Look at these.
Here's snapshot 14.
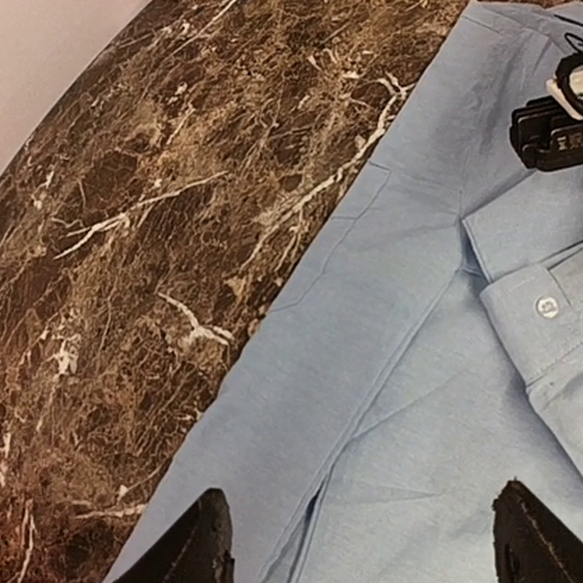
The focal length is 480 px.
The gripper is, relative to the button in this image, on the left.
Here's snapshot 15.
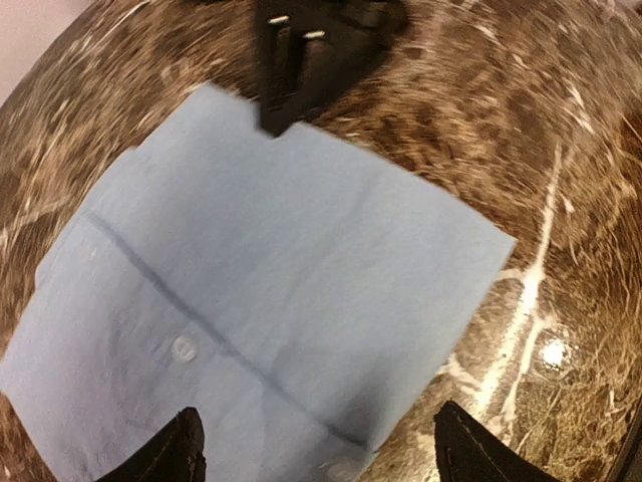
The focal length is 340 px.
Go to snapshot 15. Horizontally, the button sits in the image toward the left.
